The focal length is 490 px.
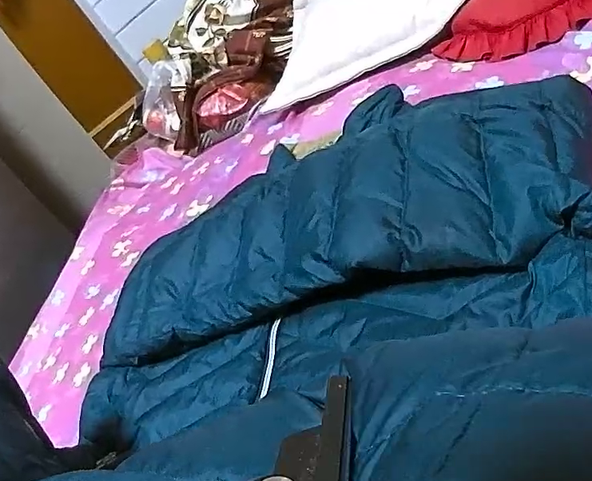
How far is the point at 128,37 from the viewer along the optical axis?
140.4cm

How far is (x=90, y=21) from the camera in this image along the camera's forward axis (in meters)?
1.354

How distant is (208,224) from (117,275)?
392mm

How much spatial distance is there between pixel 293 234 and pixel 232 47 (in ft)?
2.629

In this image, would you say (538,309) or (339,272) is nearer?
(538,309)

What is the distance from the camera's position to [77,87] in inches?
60.37

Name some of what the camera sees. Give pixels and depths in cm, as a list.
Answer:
- jacket (353, 225): 35.6 cm

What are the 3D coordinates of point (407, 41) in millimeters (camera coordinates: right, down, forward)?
(168, -317, 723)

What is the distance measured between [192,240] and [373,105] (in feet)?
0.852

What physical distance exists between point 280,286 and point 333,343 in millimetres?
70

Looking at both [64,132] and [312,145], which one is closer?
[312,145]

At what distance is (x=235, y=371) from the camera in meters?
0.399

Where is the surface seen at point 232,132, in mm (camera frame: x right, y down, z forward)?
(-153, -253, 1133)

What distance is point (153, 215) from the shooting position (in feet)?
3.049

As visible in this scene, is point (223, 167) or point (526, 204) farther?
point (223, 167)

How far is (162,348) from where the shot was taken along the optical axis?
0.468 m

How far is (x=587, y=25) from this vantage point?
0.510 meters

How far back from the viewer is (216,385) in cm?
40.0
